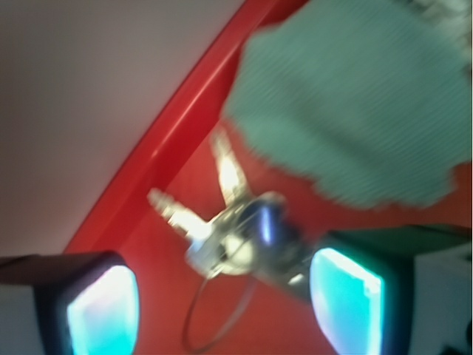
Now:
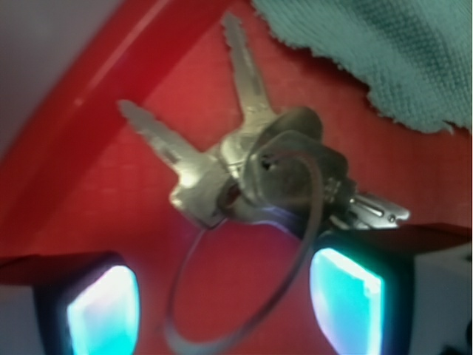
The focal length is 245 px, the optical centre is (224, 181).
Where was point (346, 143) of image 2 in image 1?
[303, 217]
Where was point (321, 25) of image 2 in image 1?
[277, 139]
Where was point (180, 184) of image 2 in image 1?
[191, 247]
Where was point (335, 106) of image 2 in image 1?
[294, 191]
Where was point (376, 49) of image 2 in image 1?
[318, 153]
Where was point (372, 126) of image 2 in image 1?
[321, 204]
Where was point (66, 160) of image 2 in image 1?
[116, 232]
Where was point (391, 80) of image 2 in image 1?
[330, 174]
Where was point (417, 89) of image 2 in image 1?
[351, 178]
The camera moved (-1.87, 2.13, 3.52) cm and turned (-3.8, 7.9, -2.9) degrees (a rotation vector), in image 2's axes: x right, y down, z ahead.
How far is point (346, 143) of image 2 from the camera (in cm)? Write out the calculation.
In image 1: (303, 217)
Lens distortion: small
Corrected for the turn = (303, 217) rotated by (3.8, -7.9, 2.9) degrees = (265, 203)
Parallax in x = 265 - 346 = -81 px
Pixels from centre = 265 - 224 = 41 px
Depth = (focal length × move right - pixels from centre × move ahead) / parallax = (245 × (-1.87) - 41 × 3.52) / (-81) = (-458.15 - 144.32) / (-81) = -602.47 / (-81) = 7.4 cm
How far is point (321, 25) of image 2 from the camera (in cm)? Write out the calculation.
In image 1: (277, 139)
Lens distortion: too large to triangulate
Depth by eye ≈ 6.7 cm
